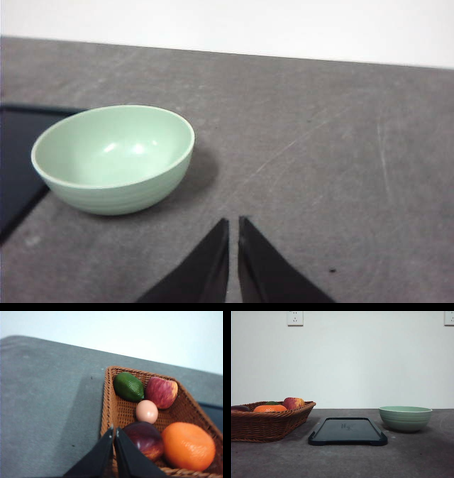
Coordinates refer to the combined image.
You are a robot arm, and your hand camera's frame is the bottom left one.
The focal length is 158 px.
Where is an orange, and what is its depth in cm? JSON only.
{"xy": [188, 445], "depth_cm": 21.5}
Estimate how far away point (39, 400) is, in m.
0.33
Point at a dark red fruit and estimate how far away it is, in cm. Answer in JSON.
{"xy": [144, 439], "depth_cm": 20.4}
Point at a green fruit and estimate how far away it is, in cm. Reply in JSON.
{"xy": [128, 387], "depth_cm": 35.4}
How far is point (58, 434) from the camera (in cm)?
26.5
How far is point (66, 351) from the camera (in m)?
0.60
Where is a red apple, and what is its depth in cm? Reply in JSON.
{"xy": [160, 391], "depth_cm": 34.1}
